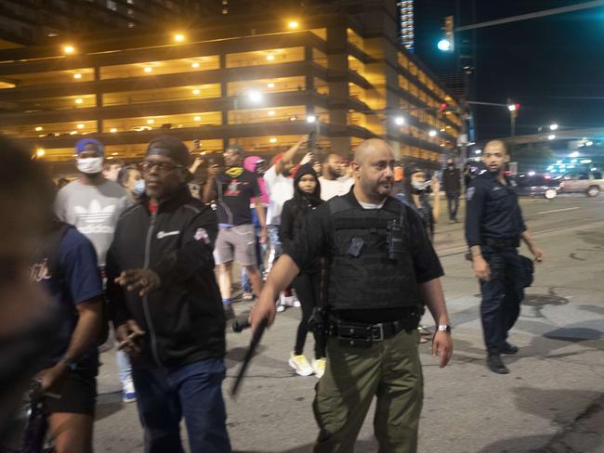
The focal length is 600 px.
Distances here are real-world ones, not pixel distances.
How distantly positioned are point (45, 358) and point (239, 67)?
64.2 m

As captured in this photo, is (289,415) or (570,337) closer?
(289,415)

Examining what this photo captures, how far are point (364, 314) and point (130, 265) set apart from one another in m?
1.21

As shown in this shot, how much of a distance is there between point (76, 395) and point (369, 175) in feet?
5.87

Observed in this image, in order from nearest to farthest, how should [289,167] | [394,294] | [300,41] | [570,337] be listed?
[394,294], [570,337], [289,167], [300,41]

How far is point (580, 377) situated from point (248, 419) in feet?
9.48

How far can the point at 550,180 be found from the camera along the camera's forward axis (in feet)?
125

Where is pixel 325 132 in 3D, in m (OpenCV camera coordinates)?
(2.54, -10.09, 63.69)

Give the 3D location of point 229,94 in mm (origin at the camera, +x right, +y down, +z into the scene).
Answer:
(-7680, -14122, 63469)

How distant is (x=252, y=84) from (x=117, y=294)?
6163 cm

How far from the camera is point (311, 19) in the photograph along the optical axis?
64.5 meters

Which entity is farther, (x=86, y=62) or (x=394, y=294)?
(x=86, y=62)

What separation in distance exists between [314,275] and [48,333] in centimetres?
417

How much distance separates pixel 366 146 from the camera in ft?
10.7

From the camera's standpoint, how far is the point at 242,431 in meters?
4.27

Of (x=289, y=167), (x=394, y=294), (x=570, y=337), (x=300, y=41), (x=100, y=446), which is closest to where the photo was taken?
(x=394, y=294)

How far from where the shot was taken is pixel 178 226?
9.73ft

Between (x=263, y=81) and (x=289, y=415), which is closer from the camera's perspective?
(x=289, y=415)

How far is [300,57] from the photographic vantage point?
2441 inches

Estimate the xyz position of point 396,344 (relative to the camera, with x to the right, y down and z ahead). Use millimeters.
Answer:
(483, 606, 3045)

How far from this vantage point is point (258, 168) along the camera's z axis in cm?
877

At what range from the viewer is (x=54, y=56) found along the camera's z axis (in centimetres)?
7106

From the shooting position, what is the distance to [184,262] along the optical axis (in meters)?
2.83
